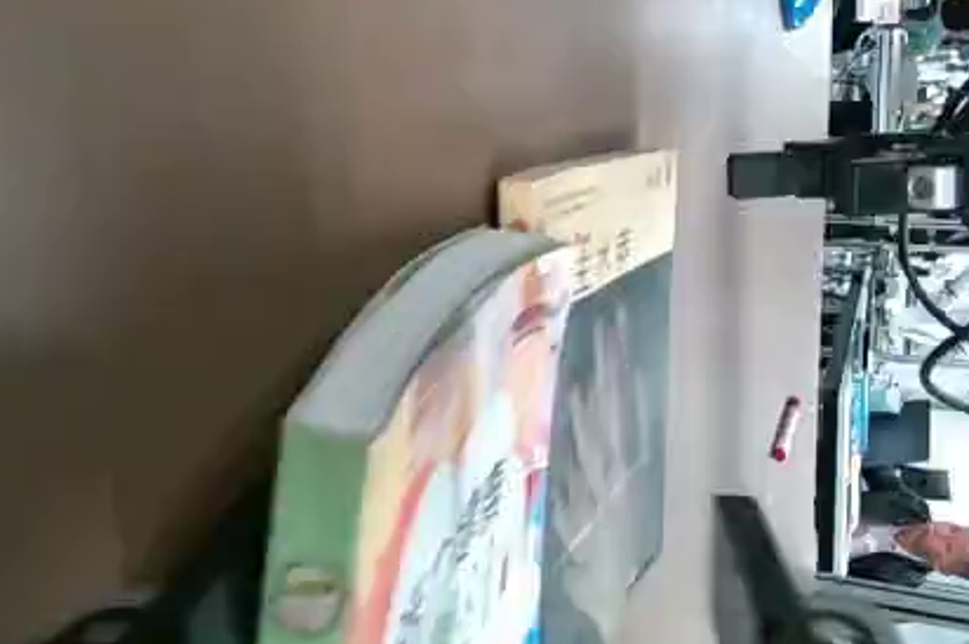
The TCP must translate sideways to align with the colourful book at x=610, y=208, by 27 millimeters right.
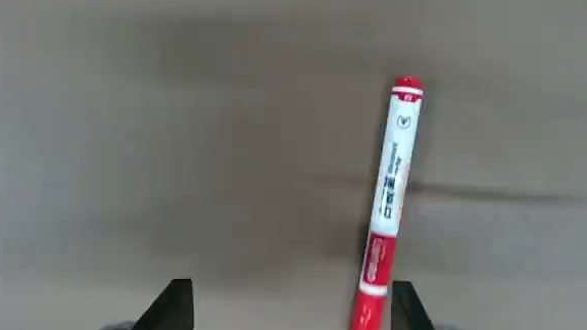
The TCP must translate sideways to align with the red cap at x=369, y=309, by 35 millimeters right.
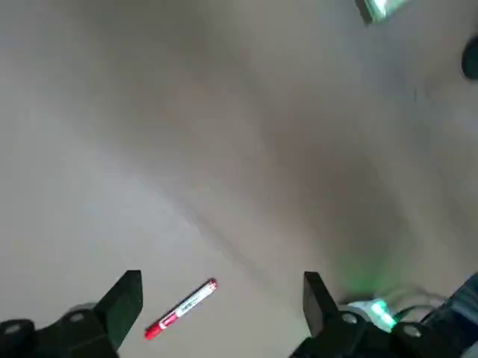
The TCP must translate sideways to align with the marker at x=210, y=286, by 48 millimeters left.
